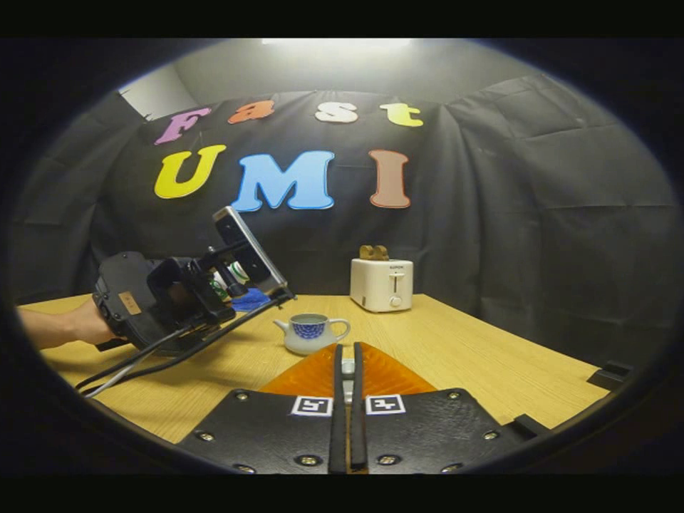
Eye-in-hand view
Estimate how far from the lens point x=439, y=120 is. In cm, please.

84.4 centimeters

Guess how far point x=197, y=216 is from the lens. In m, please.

0.760 meters

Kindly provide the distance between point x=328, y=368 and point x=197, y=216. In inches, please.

35.6 inches

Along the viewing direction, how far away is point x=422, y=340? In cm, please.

36.2 centimeters

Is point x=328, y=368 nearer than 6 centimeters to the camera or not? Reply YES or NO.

NO

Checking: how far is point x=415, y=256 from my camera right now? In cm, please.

81.5 centimeters

